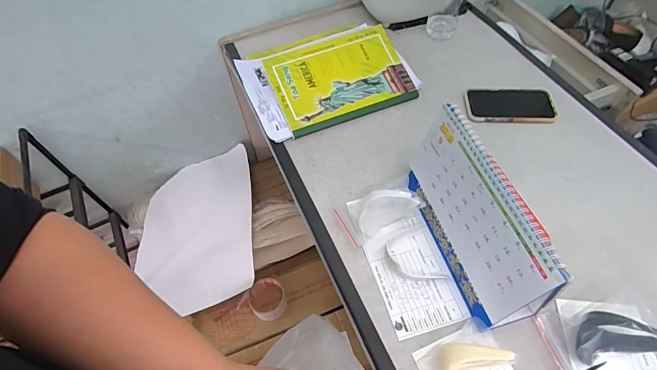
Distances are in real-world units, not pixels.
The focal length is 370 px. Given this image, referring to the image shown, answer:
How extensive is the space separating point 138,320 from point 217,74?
0.682m

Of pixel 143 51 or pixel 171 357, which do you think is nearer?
pixel 171 357

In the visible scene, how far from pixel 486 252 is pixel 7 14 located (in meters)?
0.781

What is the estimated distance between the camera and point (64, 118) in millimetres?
754

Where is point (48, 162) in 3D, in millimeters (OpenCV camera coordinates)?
(-588, -47, 783)

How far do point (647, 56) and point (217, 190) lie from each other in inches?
58.31

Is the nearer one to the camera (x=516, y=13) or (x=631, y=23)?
(x=516, y=13)

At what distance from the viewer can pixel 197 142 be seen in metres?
0.978

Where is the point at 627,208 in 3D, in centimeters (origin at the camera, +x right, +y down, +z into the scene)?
(44.3, 3.4, 55.1)

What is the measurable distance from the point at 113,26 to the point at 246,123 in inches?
15.33

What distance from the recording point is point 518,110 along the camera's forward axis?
668mm

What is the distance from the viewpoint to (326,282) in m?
0.885

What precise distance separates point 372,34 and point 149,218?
2.291 ft

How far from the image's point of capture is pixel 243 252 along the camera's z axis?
84.9 cm

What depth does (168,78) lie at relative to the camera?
2.659 ft

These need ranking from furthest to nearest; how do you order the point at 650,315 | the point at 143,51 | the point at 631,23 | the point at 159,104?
the point at 631,23
the point at 159,104
the point at 143,51
the point at 650,315

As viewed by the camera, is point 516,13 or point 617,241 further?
point 516,13

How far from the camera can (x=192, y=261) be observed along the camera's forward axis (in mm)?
862

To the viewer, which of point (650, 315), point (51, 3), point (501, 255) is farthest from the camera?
point (51, 3)

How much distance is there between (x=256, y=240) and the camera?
87.2cm

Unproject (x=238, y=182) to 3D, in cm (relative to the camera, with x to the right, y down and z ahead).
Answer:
(-24.2, -0.8, 99.7)

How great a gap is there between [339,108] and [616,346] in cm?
50.5

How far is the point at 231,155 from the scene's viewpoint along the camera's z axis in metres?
1.038
